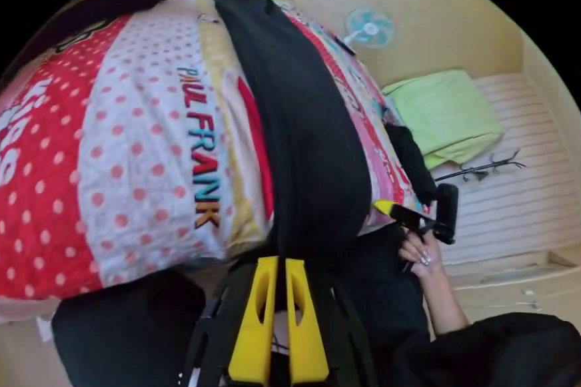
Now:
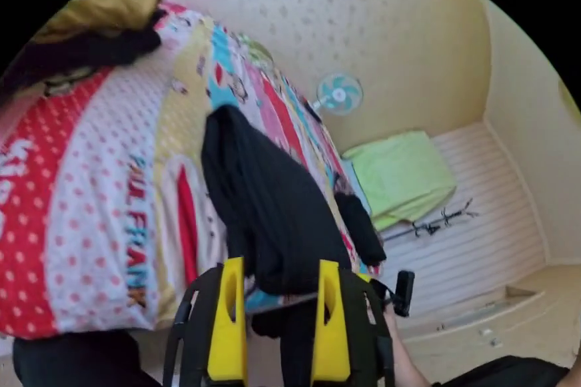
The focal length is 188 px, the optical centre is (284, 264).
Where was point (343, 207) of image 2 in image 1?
[395, 138]
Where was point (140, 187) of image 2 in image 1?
[198, 92]
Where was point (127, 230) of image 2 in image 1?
[190, 133]
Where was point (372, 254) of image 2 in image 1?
[426, 191]
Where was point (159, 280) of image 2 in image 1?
[234, 191]
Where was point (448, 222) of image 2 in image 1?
[495, 170]
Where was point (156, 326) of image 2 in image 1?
[228, 252]
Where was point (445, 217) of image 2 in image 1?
[493, 164]
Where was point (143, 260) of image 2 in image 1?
[214, 167]
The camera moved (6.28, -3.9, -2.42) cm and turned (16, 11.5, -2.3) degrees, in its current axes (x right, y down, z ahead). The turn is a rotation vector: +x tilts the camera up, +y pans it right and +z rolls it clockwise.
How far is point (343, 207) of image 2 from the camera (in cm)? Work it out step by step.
Match in image 1: (395, 138)
Lens distortion: too large to triangulate
Depth by eye ≈ 82.4 cm
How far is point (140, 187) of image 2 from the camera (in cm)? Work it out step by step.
Match in image 1: (198, 92)
Lens distortion: too large to triangulate
Depth by eye ≈ 16.5 cm
